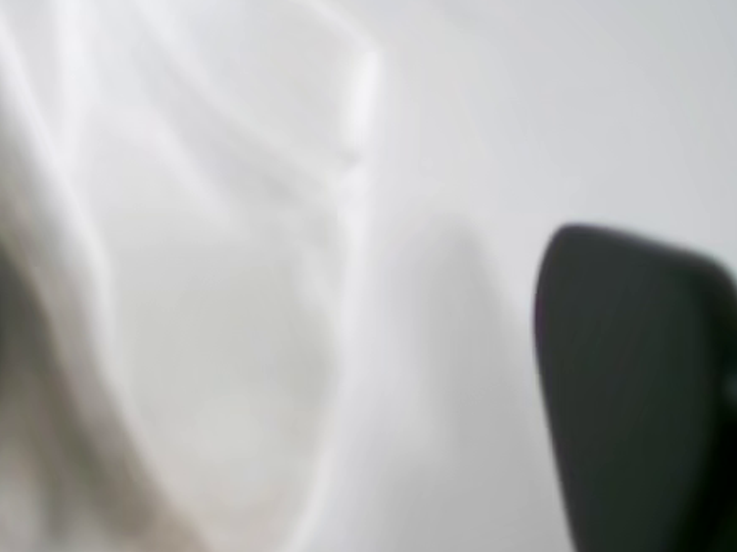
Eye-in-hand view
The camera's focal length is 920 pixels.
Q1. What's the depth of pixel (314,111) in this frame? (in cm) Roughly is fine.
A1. 12 cm

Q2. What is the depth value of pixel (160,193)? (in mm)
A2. 112 mm

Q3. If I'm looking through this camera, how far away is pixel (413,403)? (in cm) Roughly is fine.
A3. 14 cm

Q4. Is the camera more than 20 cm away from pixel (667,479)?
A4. No

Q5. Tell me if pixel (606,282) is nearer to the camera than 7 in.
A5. Yes

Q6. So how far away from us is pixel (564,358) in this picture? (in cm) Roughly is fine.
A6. 10 cm

